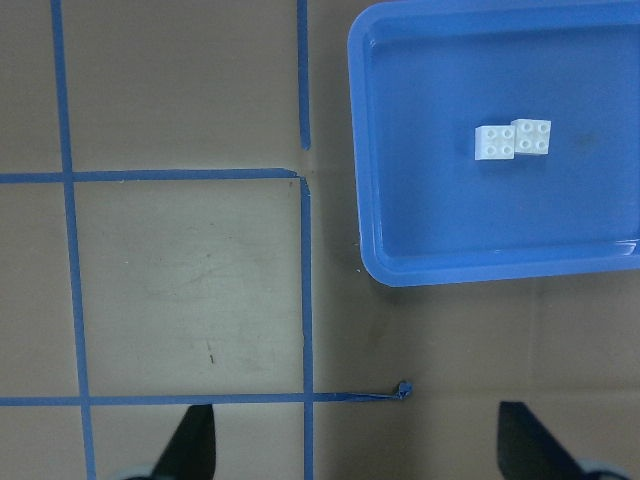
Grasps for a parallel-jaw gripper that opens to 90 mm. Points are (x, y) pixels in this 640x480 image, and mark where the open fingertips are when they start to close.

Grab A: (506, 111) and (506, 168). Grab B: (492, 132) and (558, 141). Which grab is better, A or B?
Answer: A

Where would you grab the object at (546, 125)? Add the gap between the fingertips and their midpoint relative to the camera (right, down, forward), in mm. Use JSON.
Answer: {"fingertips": [[508, 110], [510, 168]], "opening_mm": 58, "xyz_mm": [186, -100, 464]}

